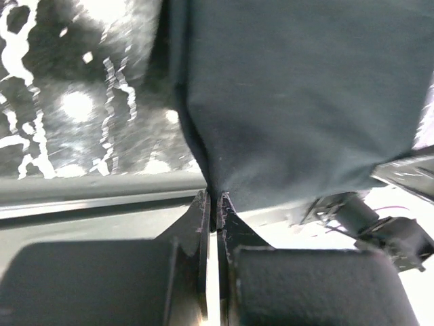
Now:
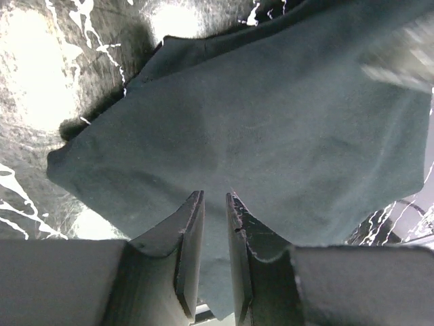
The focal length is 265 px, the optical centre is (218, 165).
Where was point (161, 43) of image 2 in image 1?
out of view
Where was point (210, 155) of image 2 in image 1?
out of view
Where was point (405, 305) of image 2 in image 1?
on the gripper
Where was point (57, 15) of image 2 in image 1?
out of view
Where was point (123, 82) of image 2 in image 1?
out of view
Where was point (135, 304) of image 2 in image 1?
on the gripper
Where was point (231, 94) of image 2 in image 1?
out of view
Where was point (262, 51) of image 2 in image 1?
out of view
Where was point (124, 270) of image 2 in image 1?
on the gripper
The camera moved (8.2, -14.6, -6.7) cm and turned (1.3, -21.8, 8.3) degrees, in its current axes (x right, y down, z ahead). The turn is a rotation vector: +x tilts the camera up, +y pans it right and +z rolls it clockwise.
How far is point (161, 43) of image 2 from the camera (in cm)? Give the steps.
Same point in image 1: out of view, so can't triangulate
Estimated depth ≈ 14.2 cm
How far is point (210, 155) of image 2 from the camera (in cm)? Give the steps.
Same point in image 1: out of view, so can't triangulate
Estimated depth ≈ 16.9 cm
